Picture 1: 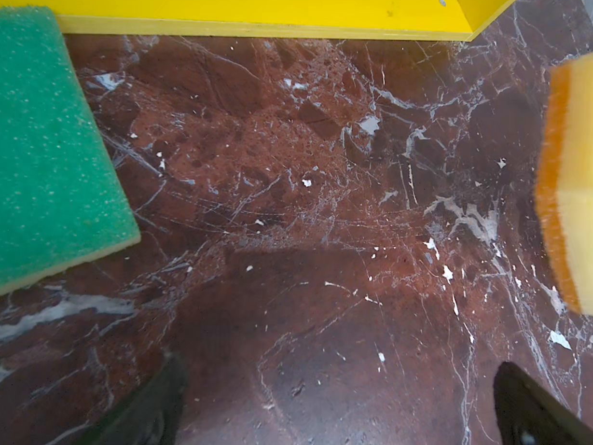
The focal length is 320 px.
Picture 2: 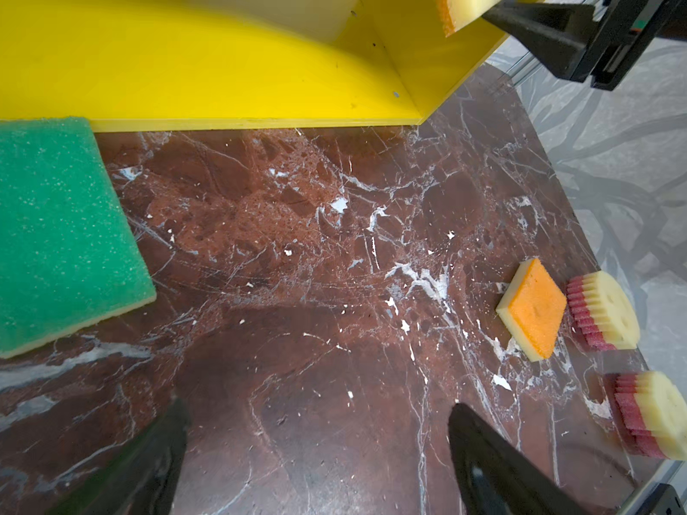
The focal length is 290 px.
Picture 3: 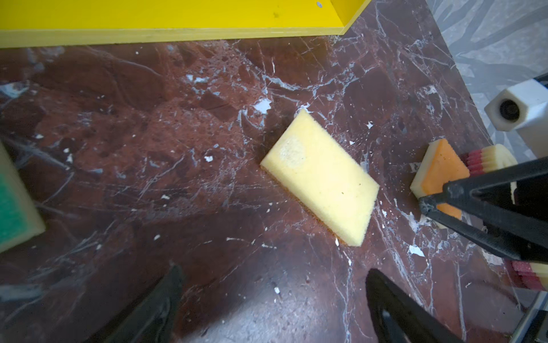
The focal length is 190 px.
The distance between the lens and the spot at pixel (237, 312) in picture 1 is 18.3 cm.
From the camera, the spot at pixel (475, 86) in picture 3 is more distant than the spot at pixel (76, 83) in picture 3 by 36.8 cm.
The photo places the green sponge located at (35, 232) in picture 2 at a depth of 13.6 cm.
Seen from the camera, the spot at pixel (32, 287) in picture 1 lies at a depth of 15.8 cm.
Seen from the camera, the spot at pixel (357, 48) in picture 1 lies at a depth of 26.8 cm.
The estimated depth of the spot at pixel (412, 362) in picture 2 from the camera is 26.7 cm.
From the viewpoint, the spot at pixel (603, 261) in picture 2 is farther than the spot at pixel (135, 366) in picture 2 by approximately 48.5 cm.
